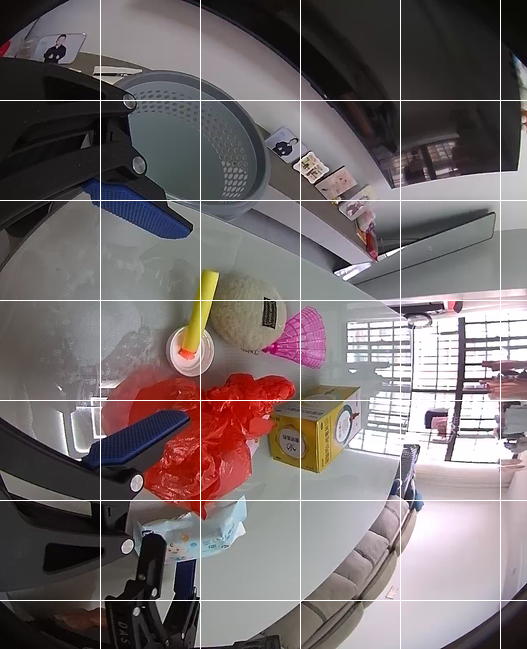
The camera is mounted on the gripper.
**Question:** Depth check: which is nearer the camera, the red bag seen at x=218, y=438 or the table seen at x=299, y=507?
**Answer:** red bag

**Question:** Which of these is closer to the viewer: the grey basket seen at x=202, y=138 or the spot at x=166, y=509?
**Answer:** spot at x=166, y=509

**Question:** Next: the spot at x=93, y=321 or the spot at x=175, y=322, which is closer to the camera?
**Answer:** spot at x=93, y=321

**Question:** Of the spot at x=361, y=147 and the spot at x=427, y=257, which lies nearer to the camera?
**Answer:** spot at x=361, y=147

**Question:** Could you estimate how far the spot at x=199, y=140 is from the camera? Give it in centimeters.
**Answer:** 34.8

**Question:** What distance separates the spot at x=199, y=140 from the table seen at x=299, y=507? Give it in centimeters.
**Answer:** 64.3

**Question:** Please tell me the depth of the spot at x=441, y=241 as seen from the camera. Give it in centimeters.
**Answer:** 143.9

